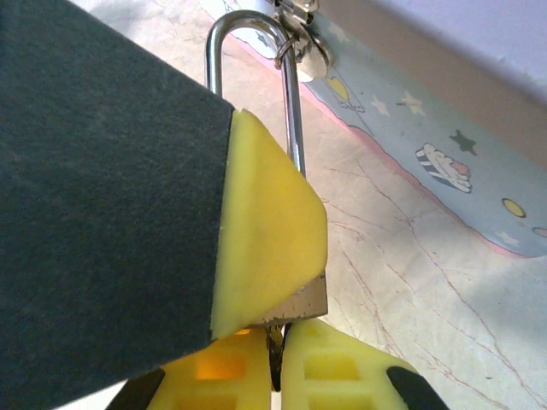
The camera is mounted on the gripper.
The brass padlock at 305,299 — depth? Roughly is fine. approx. 8 centimeters
Point 412,291 or the key at 274,342: which one is nearer the camera? the key at 274,342
How far back from the lens is point 155,81? Roughly is fine. approx. 5 centimeters
point 521,297 vs point 402,84, which is further away point 521,297
what depth is point 364,187 at
Roughly is fine. approx. 12 centimeters
What's the depth to point 358,178? Roughly is fine. approx. 12 centimeters
